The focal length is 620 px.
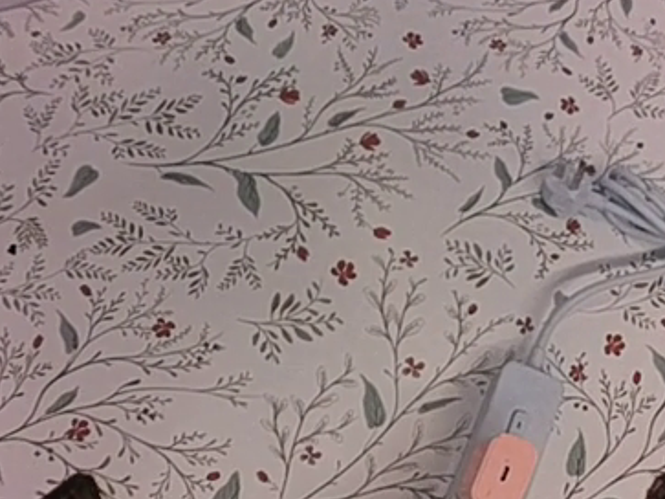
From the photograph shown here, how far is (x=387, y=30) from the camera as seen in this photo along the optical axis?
50.4 cm

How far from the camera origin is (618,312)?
0.42 m

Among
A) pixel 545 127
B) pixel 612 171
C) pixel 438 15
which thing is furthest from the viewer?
pixel 438 15

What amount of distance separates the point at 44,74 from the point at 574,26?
0.47m

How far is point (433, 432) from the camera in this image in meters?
0.39

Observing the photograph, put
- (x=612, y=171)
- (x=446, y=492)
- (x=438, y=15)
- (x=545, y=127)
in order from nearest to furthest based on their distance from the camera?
(x=446, y=492)
(x=612, y=171)
(x=545, y=127)
(x=438, y=15)

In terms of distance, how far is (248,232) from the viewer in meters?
0.43

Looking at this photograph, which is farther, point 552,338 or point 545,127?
point 545,127

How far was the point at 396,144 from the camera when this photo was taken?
18.19 inches

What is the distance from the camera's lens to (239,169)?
45.2cm

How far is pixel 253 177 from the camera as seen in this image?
45.0cm

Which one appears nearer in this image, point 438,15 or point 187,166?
point 187,166

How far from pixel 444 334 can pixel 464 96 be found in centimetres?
19.5

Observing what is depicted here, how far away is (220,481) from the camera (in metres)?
0.37

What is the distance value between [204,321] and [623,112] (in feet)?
1.23

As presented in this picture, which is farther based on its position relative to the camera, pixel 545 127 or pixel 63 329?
pixel 545 127

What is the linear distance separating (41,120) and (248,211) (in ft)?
0.64

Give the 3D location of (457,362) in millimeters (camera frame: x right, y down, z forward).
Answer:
(81, 75, 403)

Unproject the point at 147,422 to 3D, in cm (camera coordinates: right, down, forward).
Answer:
(-12.0, 11.3, 38.4)

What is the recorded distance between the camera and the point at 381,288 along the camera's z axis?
16.59 inches

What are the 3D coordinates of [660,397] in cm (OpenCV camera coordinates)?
(23.0, 10.8, 39.3)

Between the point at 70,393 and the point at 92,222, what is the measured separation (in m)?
0.12

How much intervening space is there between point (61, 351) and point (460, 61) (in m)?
0.38
